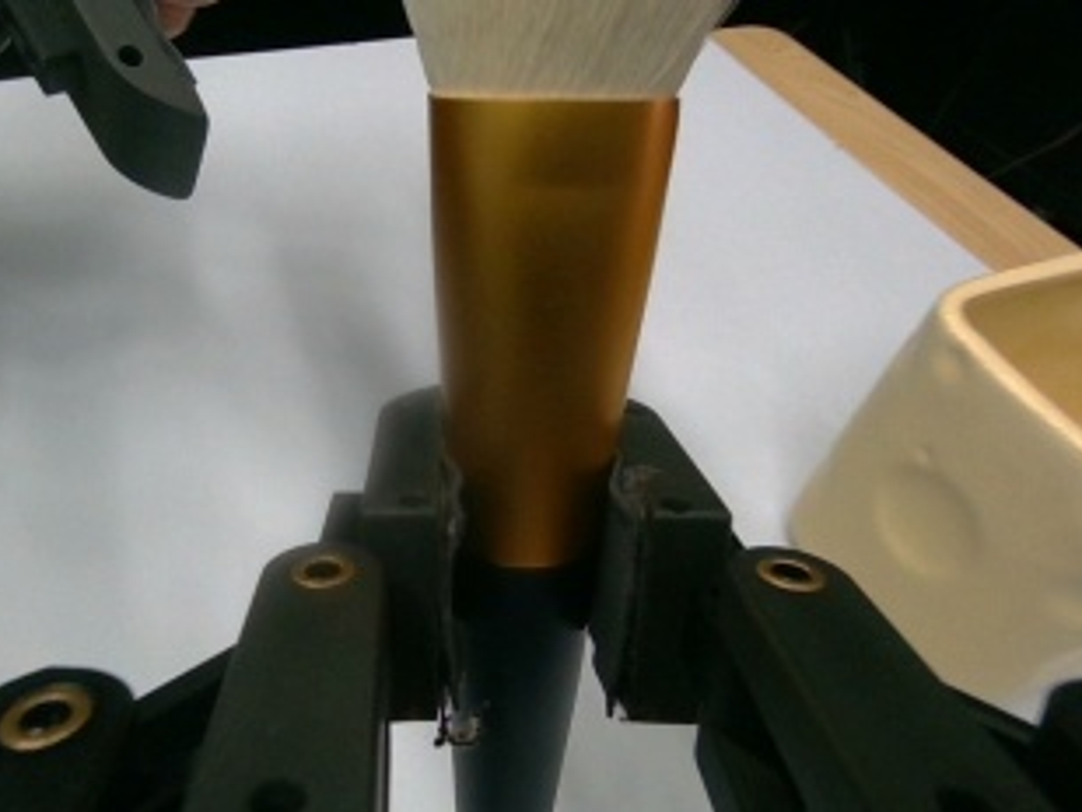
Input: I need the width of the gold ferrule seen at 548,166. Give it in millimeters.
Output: Approx. 20 mm.
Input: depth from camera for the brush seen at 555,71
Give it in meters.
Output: Approx. 0.061 m.
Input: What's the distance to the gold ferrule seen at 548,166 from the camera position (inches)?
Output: Approx. 2.6 in.
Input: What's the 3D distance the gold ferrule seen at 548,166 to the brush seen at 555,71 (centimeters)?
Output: Approx. 0.8 cm.
